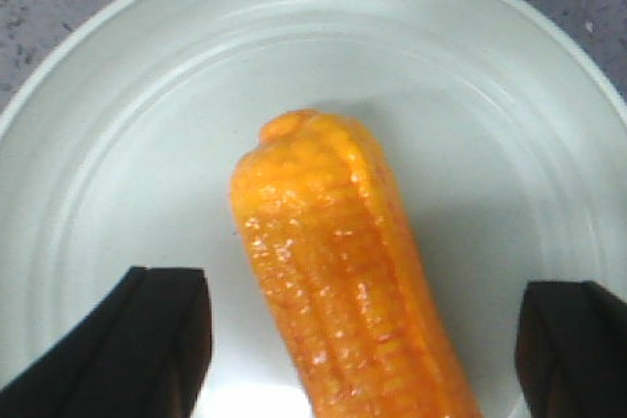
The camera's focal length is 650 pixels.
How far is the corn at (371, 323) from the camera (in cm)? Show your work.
Physical size ≈ 3.8 cm
Opposite edges: (290, 353), (433, 301)
Size in pixels = √((433 - 290)² + (353 - 301)²) = 152 px
Depth = focal length × physical size / size in pixels = 650 × 3.8 / 152 = 16.2 cm
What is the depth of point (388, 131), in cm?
20.1
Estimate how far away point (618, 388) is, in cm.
8.3
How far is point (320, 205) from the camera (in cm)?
16.1
